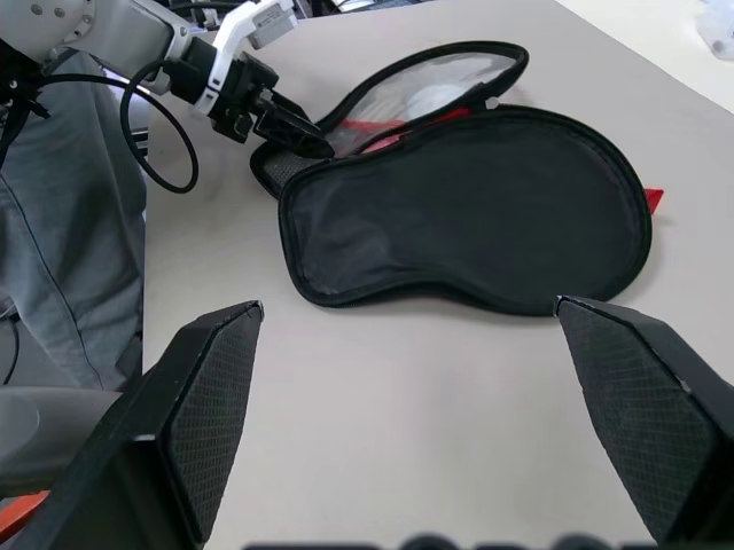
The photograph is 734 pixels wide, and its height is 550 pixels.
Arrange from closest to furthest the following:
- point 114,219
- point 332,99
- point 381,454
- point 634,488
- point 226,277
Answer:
point 634,488 < point 381,454 < point 226,277 < point 332,99 < point 114,219

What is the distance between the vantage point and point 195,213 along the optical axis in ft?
1.227

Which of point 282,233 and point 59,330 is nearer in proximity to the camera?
point 282,233

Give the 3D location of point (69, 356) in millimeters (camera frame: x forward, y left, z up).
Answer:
(904, 592, -163)

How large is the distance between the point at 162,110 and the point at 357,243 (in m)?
0.261

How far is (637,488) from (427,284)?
0.236 metres

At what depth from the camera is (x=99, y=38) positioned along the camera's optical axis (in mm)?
317

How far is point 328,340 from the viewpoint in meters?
0.291

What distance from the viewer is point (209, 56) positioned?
345 millimetres

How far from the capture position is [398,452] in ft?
0.788

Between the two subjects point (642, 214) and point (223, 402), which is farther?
point (642, 214)

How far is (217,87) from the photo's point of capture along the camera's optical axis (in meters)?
0.348

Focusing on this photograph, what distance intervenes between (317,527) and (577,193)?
0.954 ft

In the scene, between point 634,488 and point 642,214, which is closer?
point 634,488

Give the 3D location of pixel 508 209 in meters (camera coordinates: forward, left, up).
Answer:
(0.337, -0.109, 0.050)

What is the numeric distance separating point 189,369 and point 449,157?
0.319 meters

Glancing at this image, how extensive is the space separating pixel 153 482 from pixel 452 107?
14.06 inches

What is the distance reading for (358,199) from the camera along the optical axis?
1.096 feet

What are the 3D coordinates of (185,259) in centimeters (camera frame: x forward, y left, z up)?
(34.2, 13.4, 1.3)

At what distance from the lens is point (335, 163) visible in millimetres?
348

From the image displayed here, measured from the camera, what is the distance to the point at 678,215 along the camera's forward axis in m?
0.358

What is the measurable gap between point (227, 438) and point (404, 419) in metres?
0.186

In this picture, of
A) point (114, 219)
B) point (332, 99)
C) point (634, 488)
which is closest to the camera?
point (634, 488)
